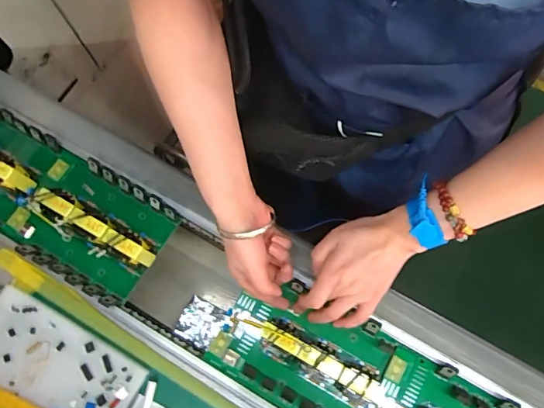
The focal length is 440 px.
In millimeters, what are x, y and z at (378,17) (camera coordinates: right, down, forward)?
(61, -105, 248)

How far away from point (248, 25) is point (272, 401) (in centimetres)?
39.9

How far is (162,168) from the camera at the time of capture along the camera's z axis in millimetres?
553

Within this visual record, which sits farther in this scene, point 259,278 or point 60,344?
point 60,344

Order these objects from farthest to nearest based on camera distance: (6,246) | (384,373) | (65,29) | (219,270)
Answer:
(65,29), (219,270), (6,246), (384,373)

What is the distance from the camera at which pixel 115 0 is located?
2.612ft

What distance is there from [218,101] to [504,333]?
1.170 meters

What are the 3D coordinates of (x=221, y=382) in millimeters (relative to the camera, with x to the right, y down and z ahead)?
(-53, 192, 470)

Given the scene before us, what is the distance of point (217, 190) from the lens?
1.345 ft

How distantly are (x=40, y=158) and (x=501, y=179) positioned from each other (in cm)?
62.8

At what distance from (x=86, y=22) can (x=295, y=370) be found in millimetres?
667

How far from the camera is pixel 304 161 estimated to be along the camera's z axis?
0.497 meters

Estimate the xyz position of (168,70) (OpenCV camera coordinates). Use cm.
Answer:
(-8.5, -11.1, 37.7)

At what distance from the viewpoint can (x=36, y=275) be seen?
1.722 feet

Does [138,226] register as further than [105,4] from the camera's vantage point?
No

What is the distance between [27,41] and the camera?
0.703 meters

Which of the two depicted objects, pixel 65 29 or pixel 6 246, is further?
pixel 65 29

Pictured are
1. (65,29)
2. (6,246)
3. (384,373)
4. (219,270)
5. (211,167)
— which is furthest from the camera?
(65,29)

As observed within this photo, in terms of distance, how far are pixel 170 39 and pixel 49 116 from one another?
29.9cm

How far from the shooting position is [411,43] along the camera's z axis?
10.26 inches

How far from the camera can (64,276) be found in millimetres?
502

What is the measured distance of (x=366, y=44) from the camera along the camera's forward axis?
268 millimetres
